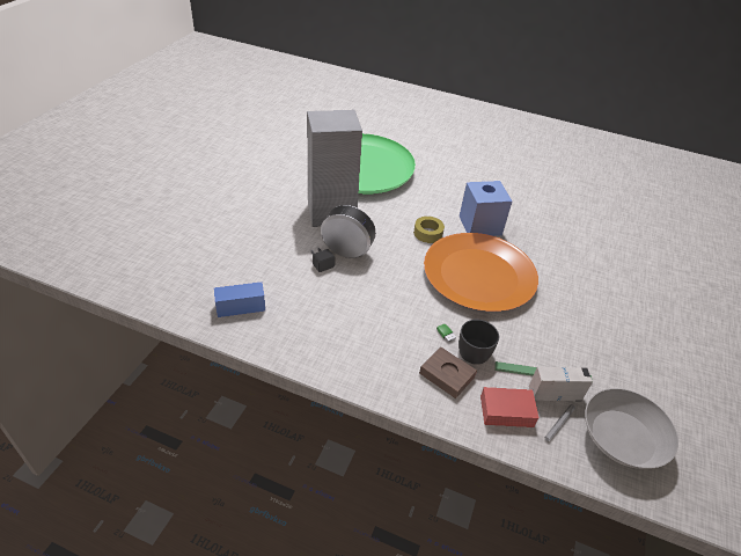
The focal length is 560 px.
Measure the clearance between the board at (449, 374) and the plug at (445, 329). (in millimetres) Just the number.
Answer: 24
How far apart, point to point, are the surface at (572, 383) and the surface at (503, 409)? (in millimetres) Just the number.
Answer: 98
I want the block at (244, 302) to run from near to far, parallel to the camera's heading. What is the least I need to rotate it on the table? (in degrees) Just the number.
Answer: 72
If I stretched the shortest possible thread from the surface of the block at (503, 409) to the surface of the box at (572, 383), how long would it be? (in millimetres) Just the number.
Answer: 5
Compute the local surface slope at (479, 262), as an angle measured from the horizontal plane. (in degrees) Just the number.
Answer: 0
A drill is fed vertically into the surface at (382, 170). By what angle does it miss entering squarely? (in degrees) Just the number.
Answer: 0
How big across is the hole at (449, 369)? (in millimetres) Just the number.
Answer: 24
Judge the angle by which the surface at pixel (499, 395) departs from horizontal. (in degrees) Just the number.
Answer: 0
